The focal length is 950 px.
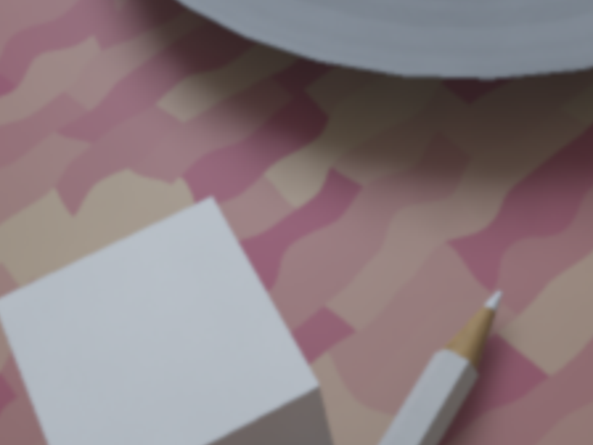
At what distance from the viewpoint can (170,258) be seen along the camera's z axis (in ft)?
0.588

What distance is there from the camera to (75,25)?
279 mm

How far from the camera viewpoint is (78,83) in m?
0.267

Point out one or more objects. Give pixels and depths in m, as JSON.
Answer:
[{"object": "block", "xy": [168, 388], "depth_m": 0.165}]

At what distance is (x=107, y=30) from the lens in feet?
0.908
